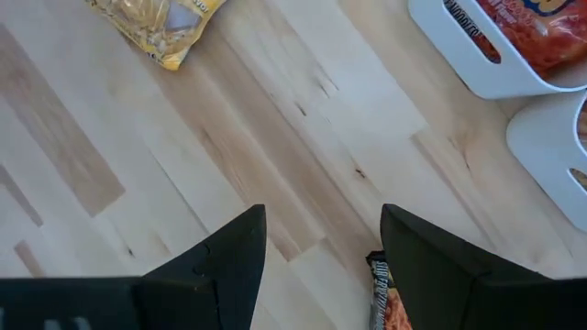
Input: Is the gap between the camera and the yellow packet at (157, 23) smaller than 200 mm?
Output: nope
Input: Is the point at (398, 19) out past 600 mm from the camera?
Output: nope
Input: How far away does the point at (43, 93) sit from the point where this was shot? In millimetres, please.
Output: 289 mm
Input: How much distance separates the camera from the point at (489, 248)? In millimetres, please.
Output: 260 mm
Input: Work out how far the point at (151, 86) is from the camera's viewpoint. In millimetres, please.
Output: 280 mm
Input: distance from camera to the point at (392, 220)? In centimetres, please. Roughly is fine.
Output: 9 cm
